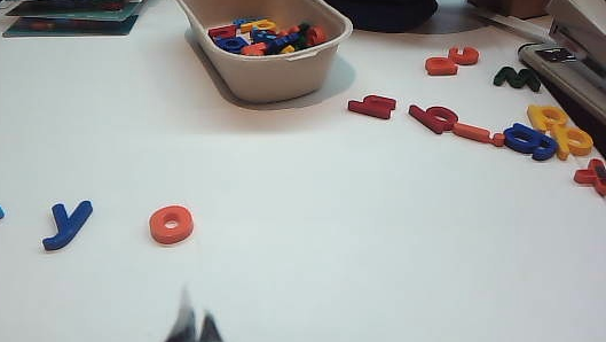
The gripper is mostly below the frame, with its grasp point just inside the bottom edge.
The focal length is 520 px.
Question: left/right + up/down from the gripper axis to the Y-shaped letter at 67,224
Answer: 9.6 cm left, 12.2 cm down

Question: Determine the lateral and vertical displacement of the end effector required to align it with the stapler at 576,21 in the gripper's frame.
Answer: 24.3 cm right, 5.4 cm down

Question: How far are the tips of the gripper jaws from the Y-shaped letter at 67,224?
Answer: approx. 22.3 cm

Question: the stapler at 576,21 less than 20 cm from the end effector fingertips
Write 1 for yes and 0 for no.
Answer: 0

